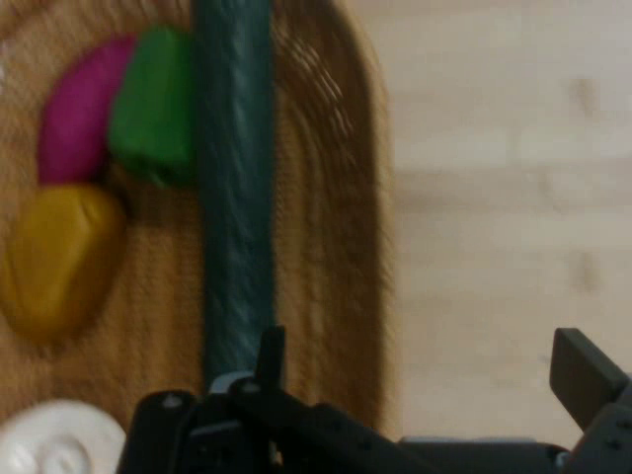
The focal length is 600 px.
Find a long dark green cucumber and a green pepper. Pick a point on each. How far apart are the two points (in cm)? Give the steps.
Long dark green cucumber: pixel (231, 29), depth ≈ 27.4 cm
Green pepper: pixel (150, 132), depth ≈ 31.6 cm
Difference across the image ≈ 6.3 cm
Depth difference = 31.6 − 27.4 = 4.2 cm
Distance = √(difference across the image² + depth difference²) = √(6.3² + 4.2²) = 7.6 cm
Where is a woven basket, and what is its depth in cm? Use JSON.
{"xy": [141, 348], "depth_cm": 35.7}
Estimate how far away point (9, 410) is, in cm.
36.2
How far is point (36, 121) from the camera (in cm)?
37.8
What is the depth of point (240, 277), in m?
0.275
